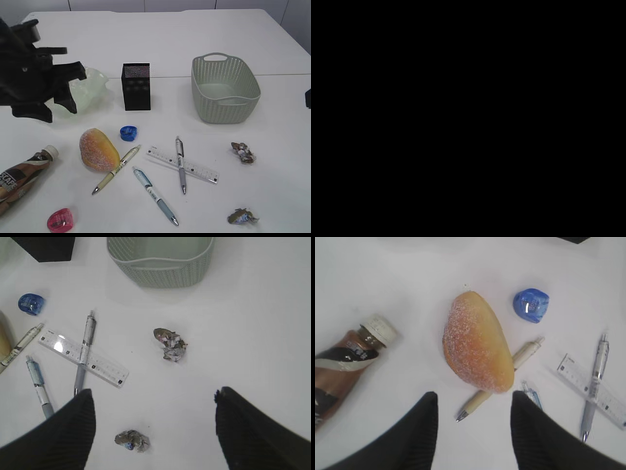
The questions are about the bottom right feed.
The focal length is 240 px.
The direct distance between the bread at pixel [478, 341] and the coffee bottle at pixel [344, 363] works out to 11.9 cm.
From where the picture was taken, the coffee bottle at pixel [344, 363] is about 20.9 cm away.
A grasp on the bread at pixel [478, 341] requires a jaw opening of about 6.8 cm.
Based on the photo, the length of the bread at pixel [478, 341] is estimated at 10.0 cm.
